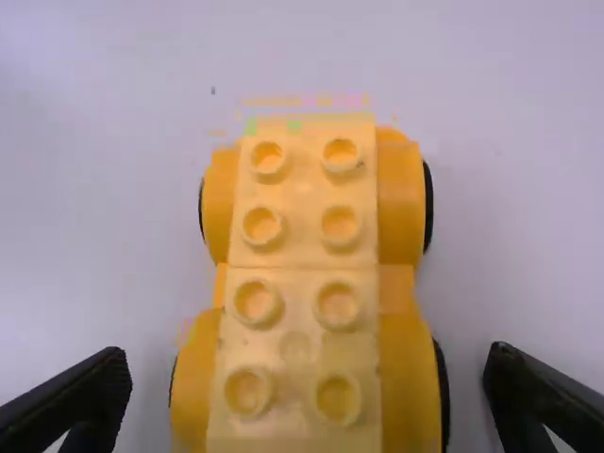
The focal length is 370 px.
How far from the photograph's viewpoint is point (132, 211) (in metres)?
0.131

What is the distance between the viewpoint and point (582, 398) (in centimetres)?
6.4

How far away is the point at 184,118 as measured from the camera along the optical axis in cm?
14.2

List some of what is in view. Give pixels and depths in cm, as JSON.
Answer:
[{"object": "yellow taxi", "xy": [302, 283], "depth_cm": 7.2}]

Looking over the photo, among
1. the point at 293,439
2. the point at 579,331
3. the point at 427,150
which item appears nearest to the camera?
the point at 293,439

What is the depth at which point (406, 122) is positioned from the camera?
0.128m

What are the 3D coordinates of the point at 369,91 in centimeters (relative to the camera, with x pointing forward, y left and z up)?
(13.4, -2.4, 5.1)

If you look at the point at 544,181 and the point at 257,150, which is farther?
the point at 544,181

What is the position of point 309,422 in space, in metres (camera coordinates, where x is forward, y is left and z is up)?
(0.064, -0.001, -0.033)

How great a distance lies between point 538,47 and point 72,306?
0.605 ft

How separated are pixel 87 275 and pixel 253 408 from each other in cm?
8.9

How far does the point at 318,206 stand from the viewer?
0.077m

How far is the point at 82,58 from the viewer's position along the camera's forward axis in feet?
0.528

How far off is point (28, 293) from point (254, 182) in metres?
0.100

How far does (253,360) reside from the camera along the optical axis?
6.8 cm

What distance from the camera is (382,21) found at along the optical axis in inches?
5.69

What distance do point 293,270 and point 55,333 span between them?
9.5 centimetres

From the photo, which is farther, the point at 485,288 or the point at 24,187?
the point at 24,187
